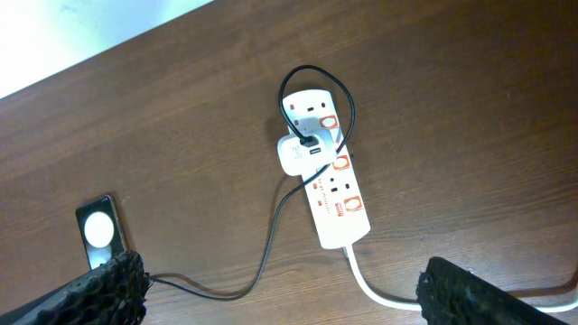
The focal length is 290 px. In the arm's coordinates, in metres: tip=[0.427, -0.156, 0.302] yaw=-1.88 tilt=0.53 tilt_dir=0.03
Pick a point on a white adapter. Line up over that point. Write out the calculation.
White adapter: pixel (334, 194)
Going straight down, the gripper lands at: (330, 205)
Error right in the image ≈ 0.005 m
Error up in the image ≈ 0.014 m
Image right, in the arm's axes = (cos(yaw), sin(yaw)) = (cos(-1.88), sin(-1.88)) = (-0.304, -0.953)
Image up, in the arm's axes = (-sin(yaw), cos(yaw)) = (0.953, -0.304)
Move = error right · image right + error up · image up = 0.005 · (-0.304, -0.953) + 0.014 · (0.953, -0.304) = (0.012, -0.009) m
Goal = tip + move = (0.427, -0.156) + (0.012, -0.009) = (0.439, -0.165) m
Distance to move = √(0.012² + (-0.009)²) = 0.015 m
Lined up already (within 0.02 m)? 0.015 < 0.02, so yes
